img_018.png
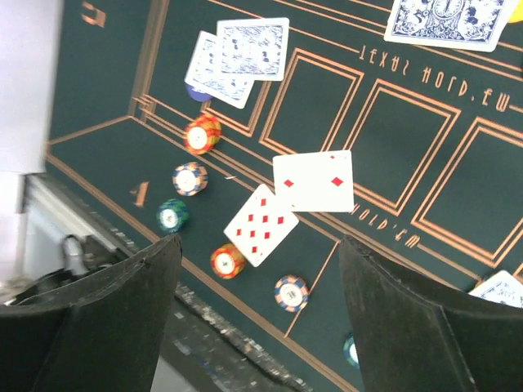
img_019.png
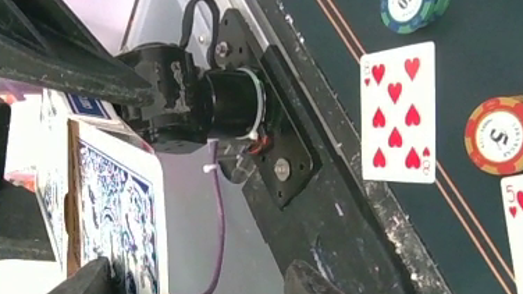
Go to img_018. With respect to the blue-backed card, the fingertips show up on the left side of the frame.
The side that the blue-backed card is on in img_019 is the left.
